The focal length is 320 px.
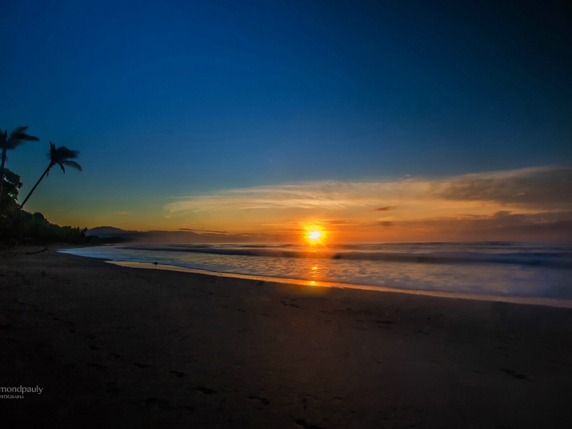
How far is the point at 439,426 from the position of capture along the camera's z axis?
2832mm

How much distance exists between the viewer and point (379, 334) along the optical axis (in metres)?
5.43

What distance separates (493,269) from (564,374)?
13.8m

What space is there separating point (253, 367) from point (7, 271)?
12.9m

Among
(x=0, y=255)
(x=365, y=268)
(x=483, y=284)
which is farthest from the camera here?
(x=0, y=255)

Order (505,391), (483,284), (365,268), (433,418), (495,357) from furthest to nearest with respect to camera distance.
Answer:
1. (365,268)
2. (483,284)
3. (495,357)
4. (505,391)
5. (433,418)

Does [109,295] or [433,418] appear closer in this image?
[433,418]

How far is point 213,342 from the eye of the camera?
473 centimetres

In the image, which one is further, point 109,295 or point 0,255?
point 0,255

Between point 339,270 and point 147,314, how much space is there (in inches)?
437

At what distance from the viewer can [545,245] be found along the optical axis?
112 feet

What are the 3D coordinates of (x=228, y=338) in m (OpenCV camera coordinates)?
(-0.90, 1.95, 4.94)

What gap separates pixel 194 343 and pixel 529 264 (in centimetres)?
2039

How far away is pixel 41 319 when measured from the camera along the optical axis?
539cm

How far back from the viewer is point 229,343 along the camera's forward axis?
4.68 metres

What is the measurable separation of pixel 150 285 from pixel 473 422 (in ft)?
30.5

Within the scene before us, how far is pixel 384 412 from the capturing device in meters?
2.98

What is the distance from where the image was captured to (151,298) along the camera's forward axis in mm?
7870

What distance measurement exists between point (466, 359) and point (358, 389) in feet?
6.39

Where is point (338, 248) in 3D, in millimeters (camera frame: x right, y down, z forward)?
(6505, 4314, 40145)

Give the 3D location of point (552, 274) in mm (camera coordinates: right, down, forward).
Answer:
(11393, 2602, 14070)

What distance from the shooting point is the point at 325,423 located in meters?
2.78

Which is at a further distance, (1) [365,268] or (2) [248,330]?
(1) [365,268]
